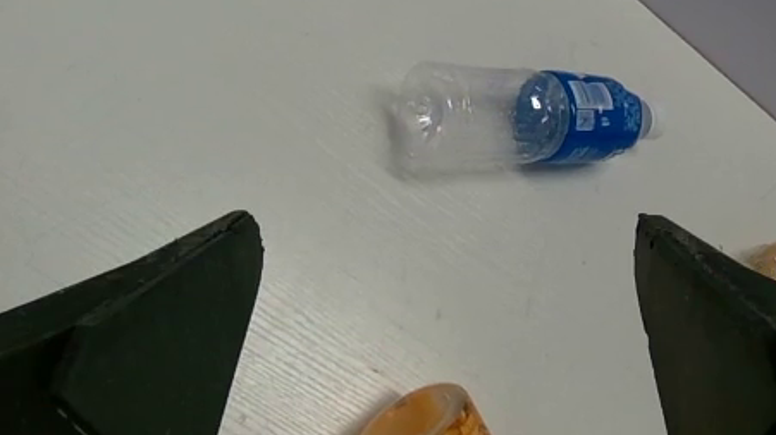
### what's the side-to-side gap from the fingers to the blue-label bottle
right by 0.043 m

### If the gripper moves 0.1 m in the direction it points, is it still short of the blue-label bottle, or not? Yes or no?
yes

